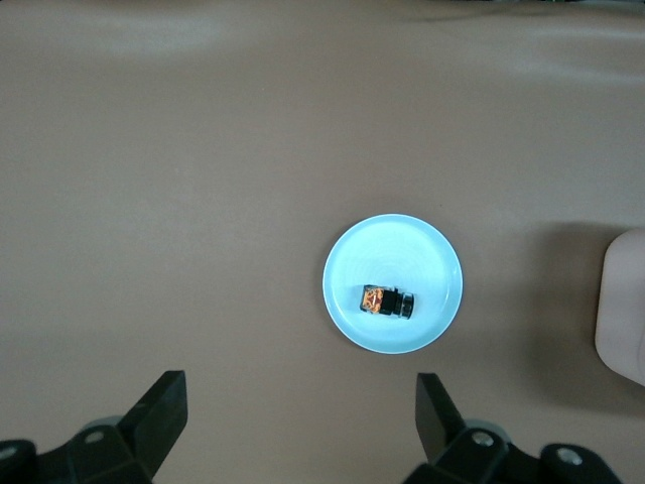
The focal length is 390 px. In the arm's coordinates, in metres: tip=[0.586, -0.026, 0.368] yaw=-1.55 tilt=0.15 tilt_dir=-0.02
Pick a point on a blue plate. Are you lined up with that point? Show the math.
Blue plate: pixel (390, 251)
Spot straight below the gripper: (318, 307)
Gap right in the picture ≈ 0.101 m
Gap up in the picture ≈ 0.074 m
Picture right, in the arm's axes = (cos(yaw), sin(yaw)) = (cos(-1.55), sin(-1.55)) = (0.021, -1.000)
Picture up, in the arm's axes = (-sin(yaw), cos(yaw)) = (1.000, 0.021)
Move = gap right * picture right + gap up * picture up = 0.101 * (0.021, -1.000) + 0.074 * (1.000, 0.021) = (0.076, -0.099) m
Target = tip + move = (0.586, -0.026) + (0.076, -0.099) = (0.662, -0.125) m
Length of the move = sqrt(0.076^2 + (-0.099)^2) = 0.125 m
Lined up (within 0.02 m)? 0.125 >= 0.02, so no
